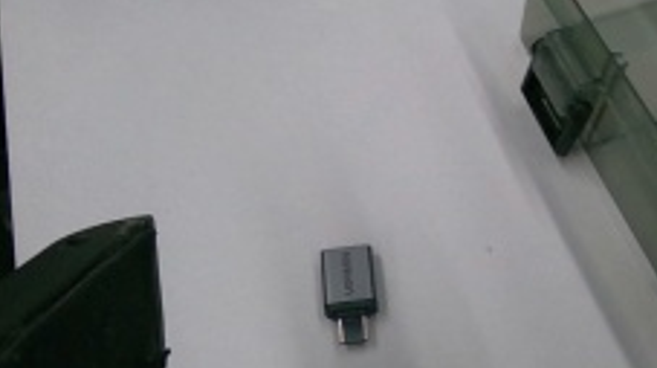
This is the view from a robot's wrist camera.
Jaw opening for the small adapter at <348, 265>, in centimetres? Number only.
1.4
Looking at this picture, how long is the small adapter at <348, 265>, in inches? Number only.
1.0
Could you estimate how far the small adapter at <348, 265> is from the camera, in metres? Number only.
0.174
